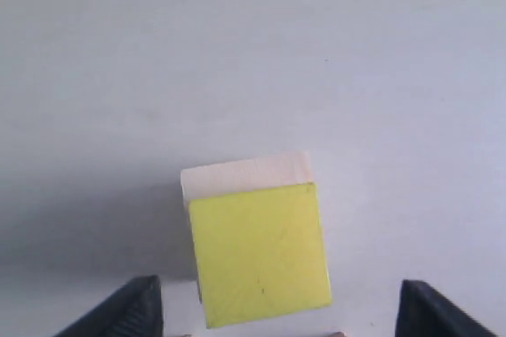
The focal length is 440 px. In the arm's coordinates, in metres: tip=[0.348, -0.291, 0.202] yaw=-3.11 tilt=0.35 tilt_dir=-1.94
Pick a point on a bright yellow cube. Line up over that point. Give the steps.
Bright yellow cube: pixel (259, 239)
Where the gripper would land: (257, 255)
Gap right in the picture ~ 0.000 m
Gap up in the picture ~ 0.007 m
Picture right, in the arm's axes = (cos(yaw), sin(yaw)) = (cos(-3.11), sin(-3.11)) = (-1.000, -0.032)
Picture up, in the arm's axes = (-sin(yaw), cos(yaw)) = (0.032, -1.000)
Move = gap right * picture right + gap up * picture up = 0.000 * (-1.000, -0.032) + 0.007 * (0.032, -1.000) = (0.000, -0.007) m
Target = tip + move = (0.348, -0.291) + (0.000, -0.007) = (0.348, -0.298) m
Distance to move = sqrt(0.000**2 + (-0.007)**2) = 0.007 m
Already lined up (within 0.02 m)? 0.007 < 0.02, so yes
